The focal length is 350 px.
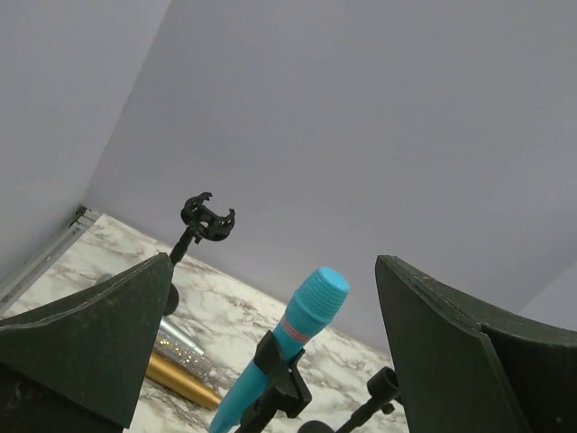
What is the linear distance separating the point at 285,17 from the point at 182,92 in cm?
25.6

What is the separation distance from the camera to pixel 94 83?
0.523m

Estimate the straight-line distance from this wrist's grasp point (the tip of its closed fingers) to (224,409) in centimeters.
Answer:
31.3

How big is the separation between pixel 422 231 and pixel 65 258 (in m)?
0.813

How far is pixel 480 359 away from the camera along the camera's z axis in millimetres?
70

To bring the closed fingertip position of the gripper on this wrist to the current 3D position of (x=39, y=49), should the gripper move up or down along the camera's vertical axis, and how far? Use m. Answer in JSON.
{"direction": "up", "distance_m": 0.190}

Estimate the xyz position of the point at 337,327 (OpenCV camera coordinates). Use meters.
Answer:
(0.139, 0.316, 1.049)

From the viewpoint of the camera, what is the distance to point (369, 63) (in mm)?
728

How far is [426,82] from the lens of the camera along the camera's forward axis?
751mm

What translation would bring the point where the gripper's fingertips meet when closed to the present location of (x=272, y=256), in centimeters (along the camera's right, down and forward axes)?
(-4.1, 7.5, 78.0)

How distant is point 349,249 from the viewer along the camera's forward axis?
3.057 ft

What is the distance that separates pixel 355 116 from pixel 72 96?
0.536m

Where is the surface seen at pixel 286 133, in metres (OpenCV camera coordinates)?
(-0.010, -0.193, 0.787)

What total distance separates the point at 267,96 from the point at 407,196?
0.411m

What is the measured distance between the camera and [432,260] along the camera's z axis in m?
0.959

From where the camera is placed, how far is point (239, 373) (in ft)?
2.290

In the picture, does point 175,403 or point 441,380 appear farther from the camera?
point 175,403

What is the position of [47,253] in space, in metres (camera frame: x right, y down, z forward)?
(-0.473, 0.062, 0.678)

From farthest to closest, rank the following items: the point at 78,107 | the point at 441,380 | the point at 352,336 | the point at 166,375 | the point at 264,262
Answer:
the point at 352,336 > the point at 264,262 > the point at 166,375 > the point at 78,107 > the point at 441,380

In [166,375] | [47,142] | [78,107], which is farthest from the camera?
[166,375]

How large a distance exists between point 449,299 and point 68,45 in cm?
47.7

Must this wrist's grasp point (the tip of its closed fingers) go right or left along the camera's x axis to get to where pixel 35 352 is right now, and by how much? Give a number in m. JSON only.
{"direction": "left", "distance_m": 0.043}

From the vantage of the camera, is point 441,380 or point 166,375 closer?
point 441,380

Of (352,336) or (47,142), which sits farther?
(352,336)

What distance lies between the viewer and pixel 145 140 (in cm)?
77.6

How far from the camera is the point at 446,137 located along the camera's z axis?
808mm

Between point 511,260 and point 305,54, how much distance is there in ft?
2.557
